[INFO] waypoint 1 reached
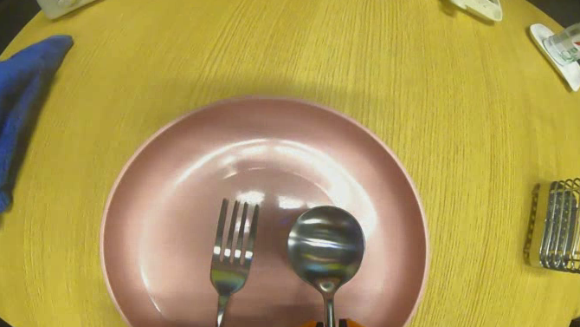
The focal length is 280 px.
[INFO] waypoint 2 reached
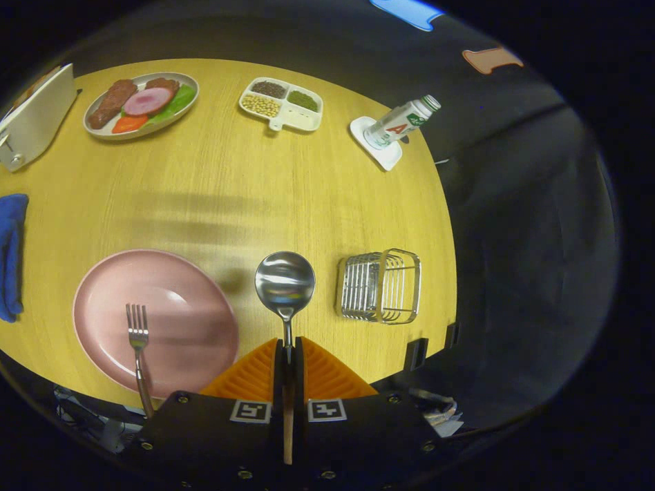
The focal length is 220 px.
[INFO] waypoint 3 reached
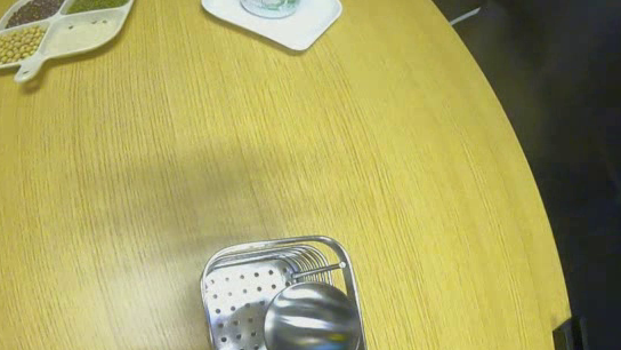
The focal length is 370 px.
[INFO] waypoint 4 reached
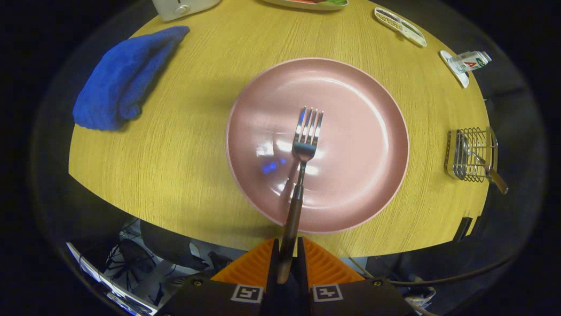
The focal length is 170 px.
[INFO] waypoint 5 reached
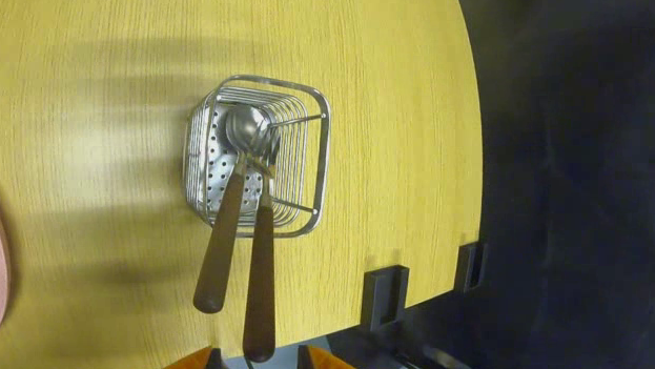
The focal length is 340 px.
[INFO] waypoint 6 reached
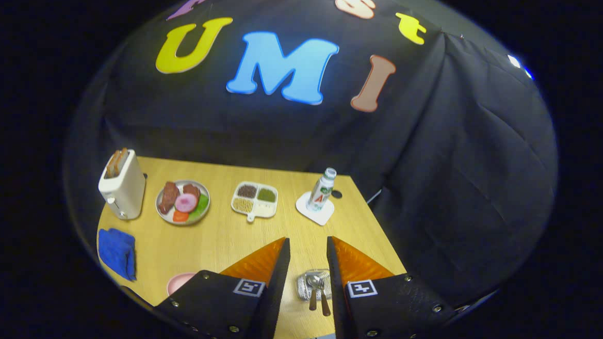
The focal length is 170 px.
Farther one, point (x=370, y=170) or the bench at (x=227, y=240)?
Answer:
Looking at point (x=370, y=170) and the bench at (x=227, y=240), the one further back is point (x=370, y=170).
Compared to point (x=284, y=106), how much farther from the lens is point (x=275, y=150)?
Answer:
Measured from the camera, point (x=275, y=150) sits behind point (x=284, y=106) by 125 millimeters.
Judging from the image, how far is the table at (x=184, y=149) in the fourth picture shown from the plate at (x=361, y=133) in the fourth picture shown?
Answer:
The 3D distance between the table at (x=184, y=149) in the fourth picture shown and the plate at (x=361, y=133) in the fourth picture shown comes to 207 millimeters.
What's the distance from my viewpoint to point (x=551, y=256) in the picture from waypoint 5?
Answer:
Seen from the camera, point (x=551, y=256) in the picture from waypoint 5 lies at a depth of 643 millimeters.
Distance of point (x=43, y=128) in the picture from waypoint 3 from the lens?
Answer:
The estimated depth of point (x=43, y=128) in the picture from waypoint 3 from the camera is 257 millimeters.
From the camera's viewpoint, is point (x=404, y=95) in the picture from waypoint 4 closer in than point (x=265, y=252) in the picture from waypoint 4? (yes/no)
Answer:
No
